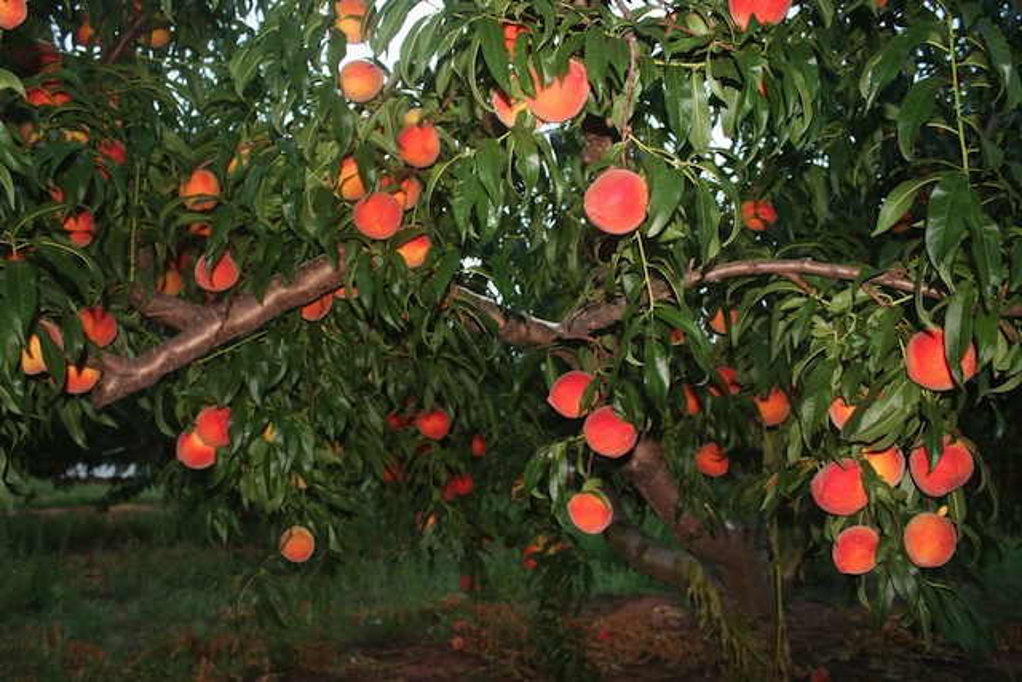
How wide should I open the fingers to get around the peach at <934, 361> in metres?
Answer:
approximately 0.07 meters
